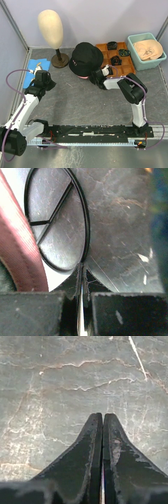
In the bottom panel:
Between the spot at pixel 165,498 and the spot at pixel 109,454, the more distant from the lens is the spot at pixel 109,454.
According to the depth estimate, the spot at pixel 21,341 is 10.2 inches from the camera.
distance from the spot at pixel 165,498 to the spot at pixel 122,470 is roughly 2.1 inches
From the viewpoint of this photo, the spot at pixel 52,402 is 11.1 inches away.
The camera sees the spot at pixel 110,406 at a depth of 12.0 inches.
